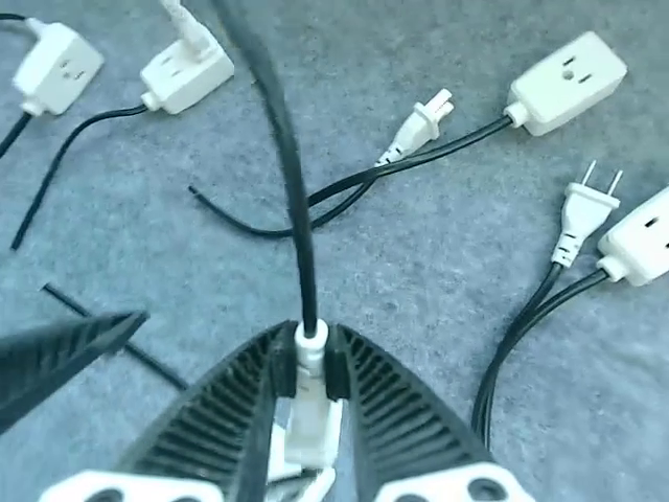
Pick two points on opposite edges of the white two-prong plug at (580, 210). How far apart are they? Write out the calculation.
True span: about 2.0 cm
Opposite edges: (565, 198), (599, 226)
Span in the image = sqrt((599 - 565)^2 + (226 - 198)^2) = 44 px
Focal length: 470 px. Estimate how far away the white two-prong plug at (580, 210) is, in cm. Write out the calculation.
Depth = focal length * true span / span in the image = 470 * 2.0 / 44 = 21.4 cm
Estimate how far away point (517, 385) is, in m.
0.222
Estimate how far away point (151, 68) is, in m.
0.285
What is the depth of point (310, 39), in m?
0.285
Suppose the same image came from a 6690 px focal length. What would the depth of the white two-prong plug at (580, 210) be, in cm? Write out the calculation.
Depth = focal length * true span / span in the image = 6690 * 2.0 / 44 = 304.1 cm
